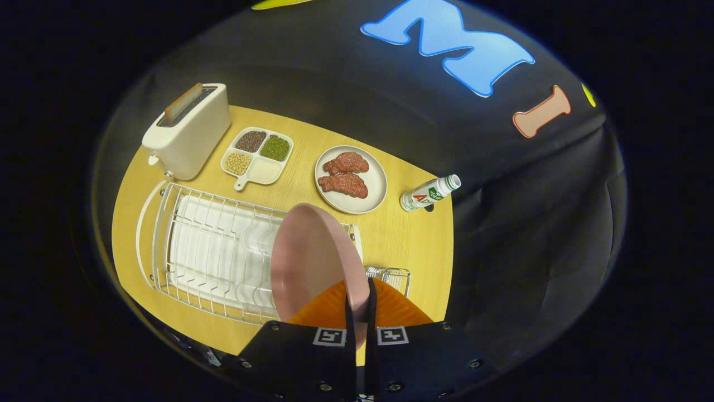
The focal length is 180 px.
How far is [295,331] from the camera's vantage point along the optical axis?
63mm

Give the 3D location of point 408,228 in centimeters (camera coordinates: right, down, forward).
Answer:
(13.5, 6.7, 52.5)

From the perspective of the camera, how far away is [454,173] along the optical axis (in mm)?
673

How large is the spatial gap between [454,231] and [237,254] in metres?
0.964

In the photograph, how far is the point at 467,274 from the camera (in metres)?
0.753

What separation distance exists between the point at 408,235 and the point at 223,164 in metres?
0.539

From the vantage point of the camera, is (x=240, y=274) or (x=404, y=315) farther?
(x=240, y=274)

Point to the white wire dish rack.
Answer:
[212,257]

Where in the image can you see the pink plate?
(312, 262)

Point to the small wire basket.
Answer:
[390, 276]

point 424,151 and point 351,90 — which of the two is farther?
point 424,151

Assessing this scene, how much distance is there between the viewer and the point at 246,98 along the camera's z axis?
0.370 metres

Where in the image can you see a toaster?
(187, 131)

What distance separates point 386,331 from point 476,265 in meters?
0.894

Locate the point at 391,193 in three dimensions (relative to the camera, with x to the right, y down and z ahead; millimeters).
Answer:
(86, -51, 541)

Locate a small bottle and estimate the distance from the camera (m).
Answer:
[429, 193], 0.435 m

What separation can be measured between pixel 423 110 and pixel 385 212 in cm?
34.6

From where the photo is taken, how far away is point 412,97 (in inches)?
14.74

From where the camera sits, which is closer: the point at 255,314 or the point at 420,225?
the point at 255,314

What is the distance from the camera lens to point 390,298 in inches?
4.18

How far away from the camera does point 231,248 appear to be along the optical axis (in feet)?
0.961

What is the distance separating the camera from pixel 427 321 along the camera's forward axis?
0.077 meters
